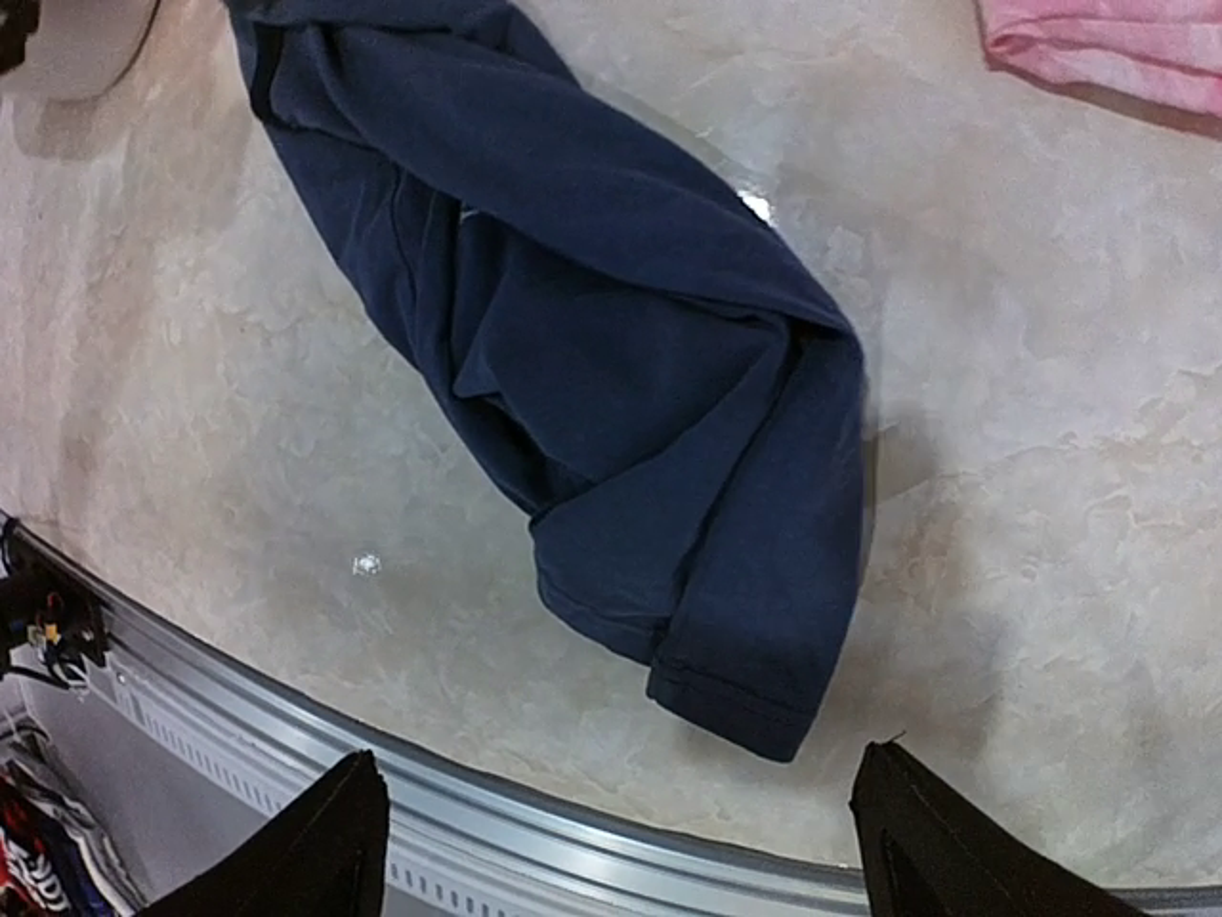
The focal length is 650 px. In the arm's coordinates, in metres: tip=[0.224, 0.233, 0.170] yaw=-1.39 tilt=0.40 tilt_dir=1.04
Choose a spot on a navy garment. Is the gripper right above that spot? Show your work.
Navy garment: at (638, 362)
Where the gripper would land: (732, 559)
Offset right in the picture ~ -0.026 m
Offset up in the picture ~ 0.063 m
Picture right, in the arm's axes = (cos(yaw), sin(yaw)) = (cos(-1.39), sin(-1.39)) = (0.180, -0.984)
Picture up, in the arm's axes = (-sin(yaw), cos(yaw)) = (0.984, 0.180)
Move = offset right * picture right + offset up * picture up = -0.026 * (0.180, -0.984) + 0.063 * (0.984, 0.180) = (0.057, 0.037) m
Goal = tip + move = (0.224, 0.233) + (0.057, 0.037) = (0.281, 0.270) m
Distance to move = sqrt(0.057**2 + 0.037**2) = 0.068 m
Lined up (within 0.02 m)? 0.068 >= 0.02, so no
